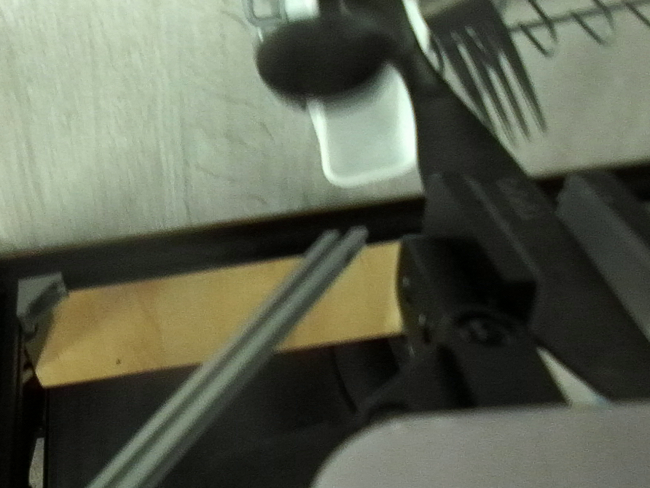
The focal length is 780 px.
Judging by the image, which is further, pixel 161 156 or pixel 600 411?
pixel 161 156

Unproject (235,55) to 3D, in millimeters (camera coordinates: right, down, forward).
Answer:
(-47, -100, 412)

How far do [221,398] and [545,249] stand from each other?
1.026ft

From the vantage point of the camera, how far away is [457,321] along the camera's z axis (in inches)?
4.81

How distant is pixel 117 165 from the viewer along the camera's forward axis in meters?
0.448

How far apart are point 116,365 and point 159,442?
0.203 metres

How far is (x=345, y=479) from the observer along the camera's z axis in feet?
0.264

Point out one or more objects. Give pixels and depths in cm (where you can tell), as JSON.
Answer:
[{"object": "white holder", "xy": [372, 142]}, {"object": "metal fork", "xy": [485, 53]}, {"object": "black knife", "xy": [568, 290]}, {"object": "dark spoon", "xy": [323, 56]}, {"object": "metal bar", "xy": [178, 426], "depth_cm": 41.5}]

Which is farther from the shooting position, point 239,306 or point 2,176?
point 239,306

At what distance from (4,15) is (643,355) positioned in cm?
33.4

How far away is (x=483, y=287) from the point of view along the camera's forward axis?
0.132 meters

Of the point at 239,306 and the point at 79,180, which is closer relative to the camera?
the point at 79,180

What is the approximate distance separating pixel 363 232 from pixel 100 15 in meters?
0.218

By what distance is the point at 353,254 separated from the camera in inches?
20.13

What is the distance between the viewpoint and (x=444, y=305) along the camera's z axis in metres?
0.130

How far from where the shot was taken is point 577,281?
144mm

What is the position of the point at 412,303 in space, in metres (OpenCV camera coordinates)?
(0.016, 0.011, 0.150)

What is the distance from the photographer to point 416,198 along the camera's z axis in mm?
529
